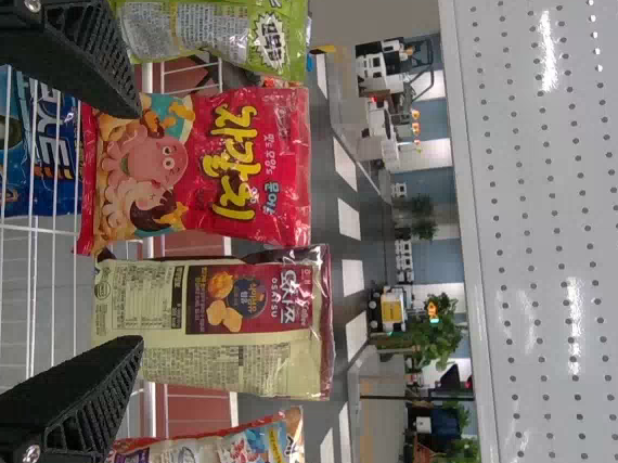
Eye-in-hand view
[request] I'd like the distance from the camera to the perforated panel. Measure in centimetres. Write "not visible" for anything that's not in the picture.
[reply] Roughly 38.0 cm from the viewpoint.
